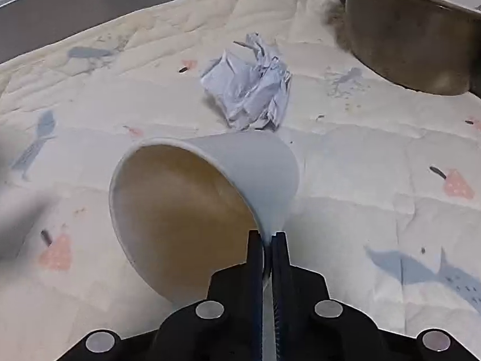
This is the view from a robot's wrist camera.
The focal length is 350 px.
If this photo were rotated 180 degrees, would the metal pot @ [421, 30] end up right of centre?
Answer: No
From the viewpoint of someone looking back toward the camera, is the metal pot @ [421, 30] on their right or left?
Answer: Left
